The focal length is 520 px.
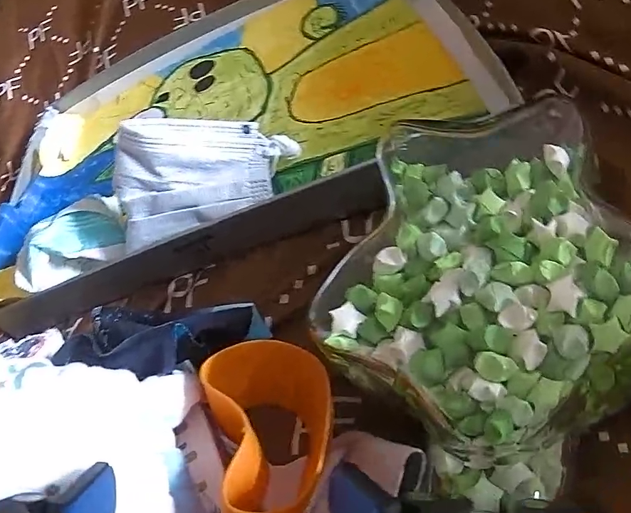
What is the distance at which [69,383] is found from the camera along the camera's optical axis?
178mm

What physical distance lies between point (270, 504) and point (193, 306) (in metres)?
0.130

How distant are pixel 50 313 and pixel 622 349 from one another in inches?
12.32

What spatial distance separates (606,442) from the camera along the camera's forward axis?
17.0cm

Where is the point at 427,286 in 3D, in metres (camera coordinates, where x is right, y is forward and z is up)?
(0.042, 0.193, -0.010)

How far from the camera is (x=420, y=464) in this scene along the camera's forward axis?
16.7cm

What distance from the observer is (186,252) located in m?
0.285

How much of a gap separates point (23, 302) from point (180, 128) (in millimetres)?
148

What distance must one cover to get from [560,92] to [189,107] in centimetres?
28.0

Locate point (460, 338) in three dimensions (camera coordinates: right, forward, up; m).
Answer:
(0.050, 0.175, -0.026)

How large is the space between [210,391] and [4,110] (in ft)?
1.534

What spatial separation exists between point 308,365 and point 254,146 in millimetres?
141

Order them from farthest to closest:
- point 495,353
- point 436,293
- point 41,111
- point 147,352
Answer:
point 41,111
point 147,352
point 436,293
point 495,353

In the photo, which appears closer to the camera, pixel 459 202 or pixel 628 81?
pixel 459 202

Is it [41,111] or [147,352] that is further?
[41,111]

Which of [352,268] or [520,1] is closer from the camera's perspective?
[352,268]

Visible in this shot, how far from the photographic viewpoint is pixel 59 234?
11.81 inches

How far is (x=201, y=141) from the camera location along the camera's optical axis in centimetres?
28.3

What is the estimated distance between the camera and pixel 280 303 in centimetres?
26.7

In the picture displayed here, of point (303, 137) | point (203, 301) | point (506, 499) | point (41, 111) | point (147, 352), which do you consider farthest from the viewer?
point (41, 111)

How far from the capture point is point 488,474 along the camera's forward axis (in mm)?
153

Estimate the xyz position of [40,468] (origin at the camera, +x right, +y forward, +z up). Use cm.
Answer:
(-8.9, 14.6, -6.8)

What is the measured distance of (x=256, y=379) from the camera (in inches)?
8.94
